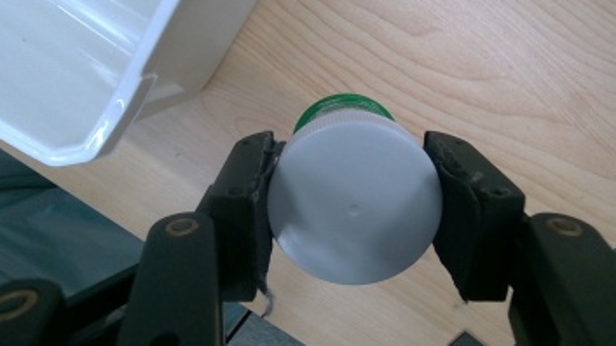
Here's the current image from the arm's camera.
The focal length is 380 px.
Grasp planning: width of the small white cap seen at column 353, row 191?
4.0 cm
